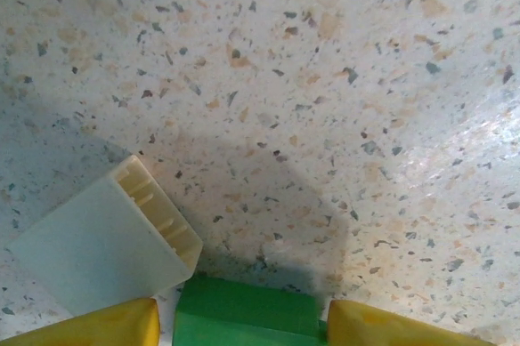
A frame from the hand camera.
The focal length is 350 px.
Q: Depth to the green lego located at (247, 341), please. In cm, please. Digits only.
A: 9.4
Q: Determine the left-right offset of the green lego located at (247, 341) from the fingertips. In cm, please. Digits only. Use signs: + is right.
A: 0.2
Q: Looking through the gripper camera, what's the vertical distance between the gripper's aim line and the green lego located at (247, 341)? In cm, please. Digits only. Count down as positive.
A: 0.6
